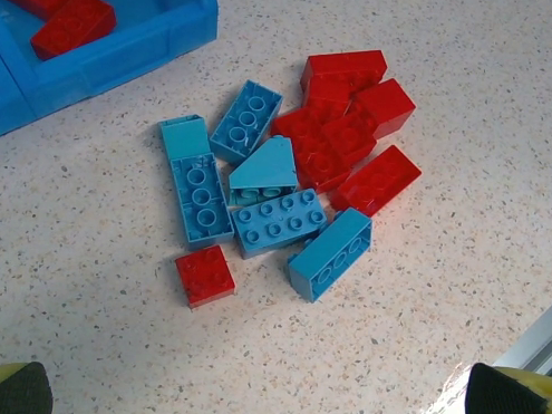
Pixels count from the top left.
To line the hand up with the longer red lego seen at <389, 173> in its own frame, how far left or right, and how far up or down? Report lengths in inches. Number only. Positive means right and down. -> 3.8, 1.5
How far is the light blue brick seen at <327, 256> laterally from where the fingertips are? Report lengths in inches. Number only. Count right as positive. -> 1.8
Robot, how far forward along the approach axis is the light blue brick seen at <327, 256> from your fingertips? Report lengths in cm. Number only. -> 17.8
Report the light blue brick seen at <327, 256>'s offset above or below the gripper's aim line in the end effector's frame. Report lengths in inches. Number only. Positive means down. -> 2.8
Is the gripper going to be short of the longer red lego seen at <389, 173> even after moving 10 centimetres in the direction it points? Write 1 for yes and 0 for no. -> 1
